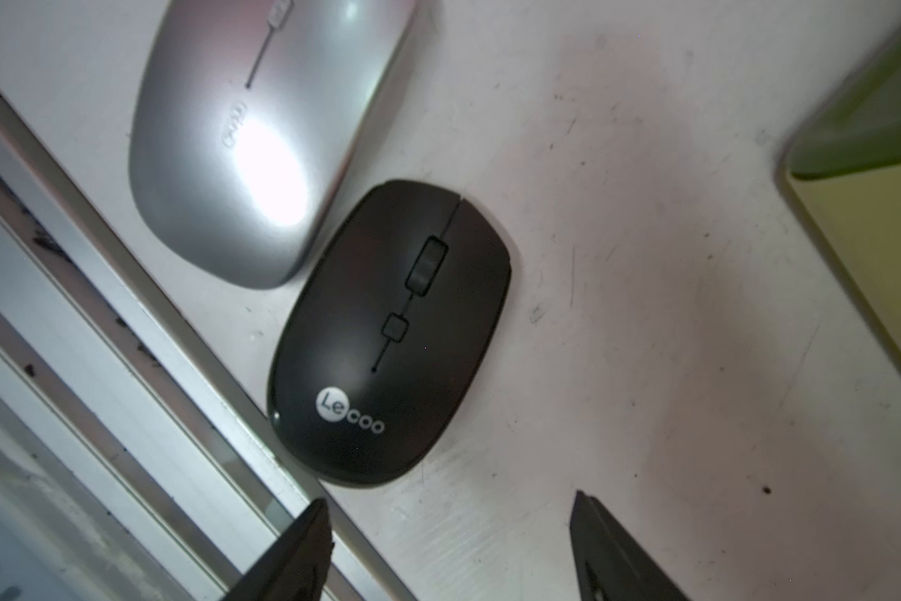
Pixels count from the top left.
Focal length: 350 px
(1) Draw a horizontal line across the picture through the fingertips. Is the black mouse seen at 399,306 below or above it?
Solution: above
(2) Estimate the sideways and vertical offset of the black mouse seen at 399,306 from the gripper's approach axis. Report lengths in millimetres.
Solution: 18 left and 44 up
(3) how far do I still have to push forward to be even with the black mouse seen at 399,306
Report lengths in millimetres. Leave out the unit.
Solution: 32
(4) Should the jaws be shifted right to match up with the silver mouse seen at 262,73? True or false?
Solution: false
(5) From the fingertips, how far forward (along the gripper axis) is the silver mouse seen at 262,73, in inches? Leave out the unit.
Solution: 1.9
